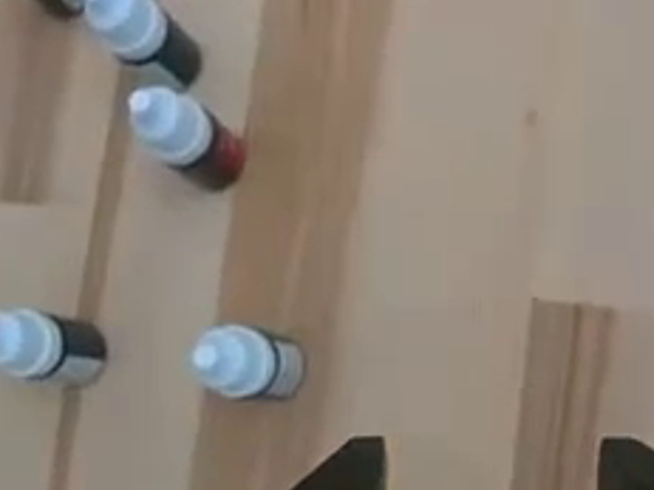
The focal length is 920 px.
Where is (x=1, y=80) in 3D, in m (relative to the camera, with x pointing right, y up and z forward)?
(-0.103, 0.052, 0.306)

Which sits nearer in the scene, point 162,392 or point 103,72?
point 162,392

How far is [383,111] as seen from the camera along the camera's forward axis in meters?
0.269

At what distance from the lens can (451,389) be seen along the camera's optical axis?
9.73 inches

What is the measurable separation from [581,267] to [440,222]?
0.041 metres

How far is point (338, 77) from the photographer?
0.276m

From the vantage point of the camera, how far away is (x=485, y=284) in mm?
251

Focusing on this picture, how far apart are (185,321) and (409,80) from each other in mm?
96

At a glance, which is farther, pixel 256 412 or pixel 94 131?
pixel 94 131

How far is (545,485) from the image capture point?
23.5cm

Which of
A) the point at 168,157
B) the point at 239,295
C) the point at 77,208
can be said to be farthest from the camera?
the point at 77,208

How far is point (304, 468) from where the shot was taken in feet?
0.832

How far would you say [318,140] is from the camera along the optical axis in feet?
0.895

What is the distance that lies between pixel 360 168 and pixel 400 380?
62mm

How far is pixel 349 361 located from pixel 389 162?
0.190 feet

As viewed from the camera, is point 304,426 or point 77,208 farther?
point 77,208

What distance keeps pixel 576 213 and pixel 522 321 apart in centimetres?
3.3

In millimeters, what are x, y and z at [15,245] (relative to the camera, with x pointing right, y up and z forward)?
(-95, -1, 292)

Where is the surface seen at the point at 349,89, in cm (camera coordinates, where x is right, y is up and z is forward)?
(0.7, 4.5, 27.4)

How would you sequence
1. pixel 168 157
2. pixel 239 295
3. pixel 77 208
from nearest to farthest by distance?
pixel 168 157 → pixel 239 295 → pixel 77 208

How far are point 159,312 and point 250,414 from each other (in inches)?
1.63

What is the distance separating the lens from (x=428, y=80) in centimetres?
26.8

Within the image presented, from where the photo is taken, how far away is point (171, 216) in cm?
28.0
